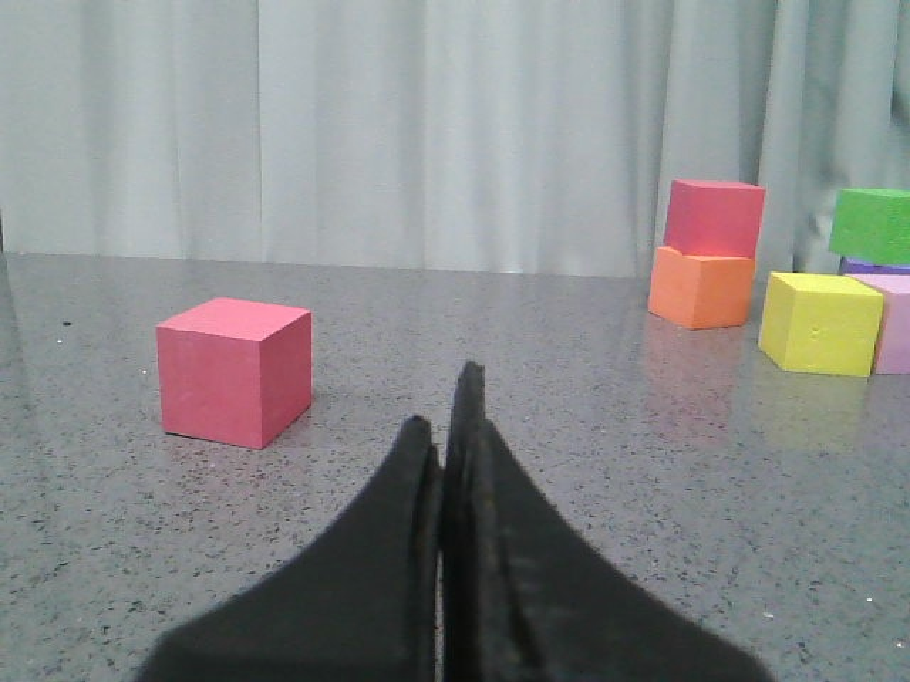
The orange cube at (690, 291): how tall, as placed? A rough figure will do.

It's 57 mm tall.

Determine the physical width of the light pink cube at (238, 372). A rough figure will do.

Best guess: 81 mm.

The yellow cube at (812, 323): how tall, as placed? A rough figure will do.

Its top is 62 mm up.

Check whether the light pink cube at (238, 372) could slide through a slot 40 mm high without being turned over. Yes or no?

no

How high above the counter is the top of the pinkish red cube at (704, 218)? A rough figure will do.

It reaches 118 mm.

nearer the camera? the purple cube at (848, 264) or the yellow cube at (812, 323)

The yellow cube sits closer.

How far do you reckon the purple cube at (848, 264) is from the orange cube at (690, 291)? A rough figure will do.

approx 151 mm

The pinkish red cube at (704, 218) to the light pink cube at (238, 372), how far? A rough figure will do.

It's about 419 mm.

